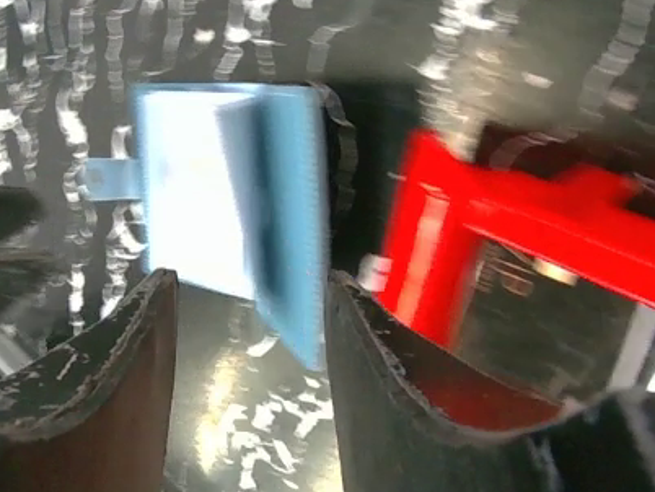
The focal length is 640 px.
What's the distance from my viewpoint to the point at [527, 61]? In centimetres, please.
22.1 centimetres
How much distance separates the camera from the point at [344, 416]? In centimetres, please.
11.5 centimetres
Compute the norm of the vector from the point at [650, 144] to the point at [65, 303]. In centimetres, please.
35.0 centimetres
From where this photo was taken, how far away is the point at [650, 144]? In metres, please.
0.207 metres
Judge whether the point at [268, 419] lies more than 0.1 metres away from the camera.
Yes
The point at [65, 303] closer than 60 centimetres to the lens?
Yes
